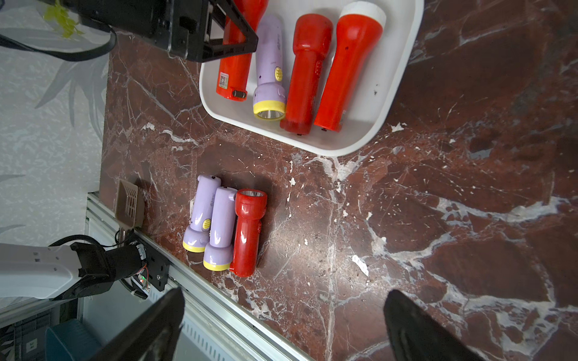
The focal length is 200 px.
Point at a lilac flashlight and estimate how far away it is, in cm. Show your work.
Pixel: (195, 239)
Endpoints: (193, 251), (211, 176)
Span in pixels = sqrt((211 - 193)^2 + (251 - 176)^2) = 77 px
Actual span: about 12.2 cm
Depth = focal length * actual span / span in pixels = 200 * 12.2 / 77 = 31.7 cm
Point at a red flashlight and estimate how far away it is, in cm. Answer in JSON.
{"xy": [251, 199], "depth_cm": 28.4}
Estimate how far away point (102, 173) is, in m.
0.57
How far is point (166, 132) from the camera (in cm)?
42.9
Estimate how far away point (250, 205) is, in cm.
28.5
